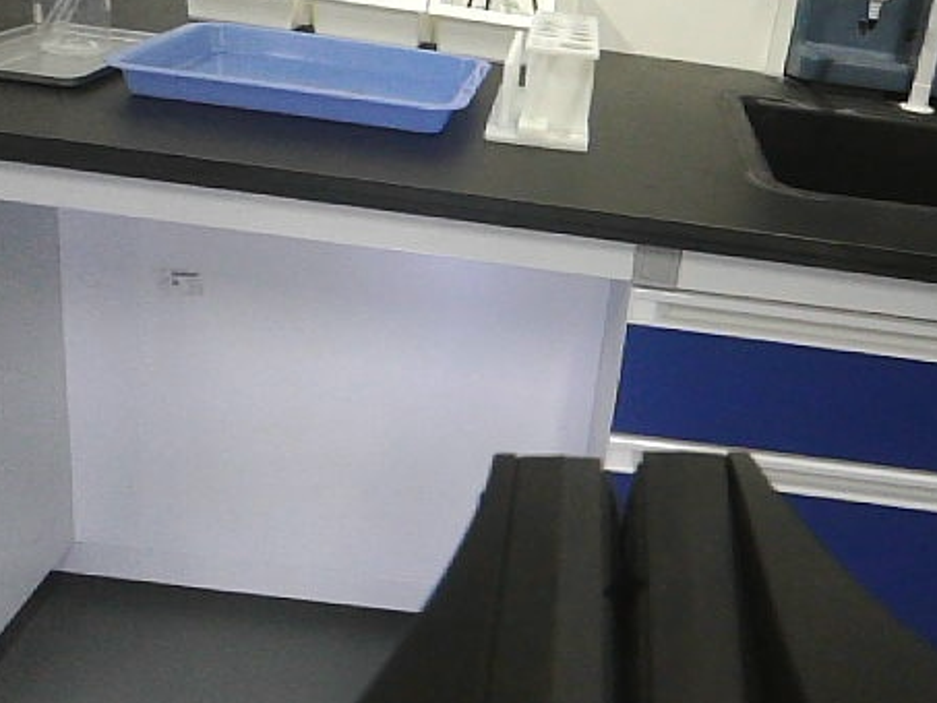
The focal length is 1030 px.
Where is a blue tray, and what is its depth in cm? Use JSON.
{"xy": [247, 50], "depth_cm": 115.4}
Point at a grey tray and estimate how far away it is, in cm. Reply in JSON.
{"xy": [7, 54], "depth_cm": 101.7}
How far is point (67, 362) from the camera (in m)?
1.295
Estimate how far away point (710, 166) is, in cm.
99.4
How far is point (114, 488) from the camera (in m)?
1.359
